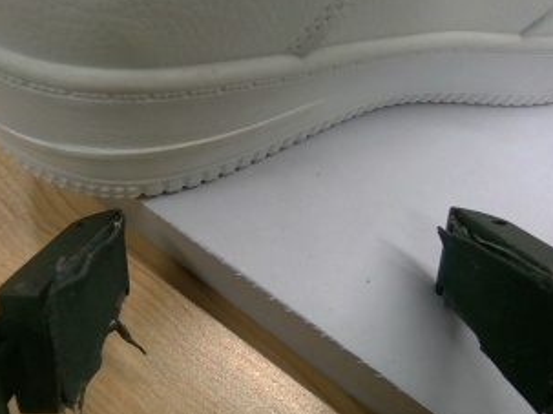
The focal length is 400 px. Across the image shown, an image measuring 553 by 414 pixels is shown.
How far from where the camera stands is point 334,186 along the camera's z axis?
0.118 m

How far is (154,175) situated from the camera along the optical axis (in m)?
0.095

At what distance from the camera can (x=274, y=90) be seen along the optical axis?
9.3 cm

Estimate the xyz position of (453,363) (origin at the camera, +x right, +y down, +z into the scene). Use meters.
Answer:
(0.041, 0.037, 0.095)

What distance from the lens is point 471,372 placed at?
0.095 metres

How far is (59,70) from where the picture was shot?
0.071 m

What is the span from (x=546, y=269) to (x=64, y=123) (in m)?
0.092

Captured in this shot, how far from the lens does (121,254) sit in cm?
8.2

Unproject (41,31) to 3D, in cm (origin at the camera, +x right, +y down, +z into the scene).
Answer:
(-4.1, -3.1, 6.6)

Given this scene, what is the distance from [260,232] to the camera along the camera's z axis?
0.105m

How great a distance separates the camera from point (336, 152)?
127 millimetres

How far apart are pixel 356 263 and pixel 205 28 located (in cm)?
6.7

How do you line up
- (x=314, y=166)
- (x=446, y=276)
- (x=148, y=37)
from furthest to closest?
(x=314, y=166), (x=446, y=276), (x=148, y=37)

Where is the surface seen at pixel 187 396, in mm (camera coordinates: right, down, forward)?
(-22, 47, 97)

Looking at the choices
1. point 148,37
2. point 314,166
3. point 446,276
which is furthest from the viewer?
point 314,166

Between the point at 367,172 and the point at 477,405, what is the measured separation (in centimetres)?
6.6

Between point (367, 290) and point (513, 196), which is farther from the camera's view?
point (513, 196)

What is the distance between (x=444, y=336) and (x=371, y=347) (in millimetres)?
19

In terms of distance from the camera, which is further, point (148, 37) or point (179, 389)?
point (179, 389)

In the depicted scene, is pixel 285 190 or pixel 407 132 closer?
pixel 285 190

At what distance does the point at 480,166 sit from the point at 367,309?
0.070 meters

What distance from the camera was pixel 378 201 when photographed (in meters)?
0.119

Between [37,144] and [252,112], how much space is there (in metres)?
0.049
